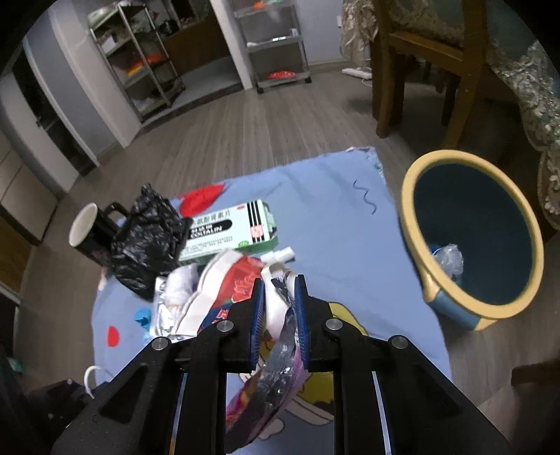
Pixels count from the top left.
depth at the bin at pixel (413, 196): 23 cm
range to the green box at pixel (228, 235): 26 cm
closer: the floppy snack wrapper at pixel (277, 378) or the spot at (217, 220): The floppy snack wrapper at pixel (277, 378)
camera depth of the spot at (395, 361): 6 cm
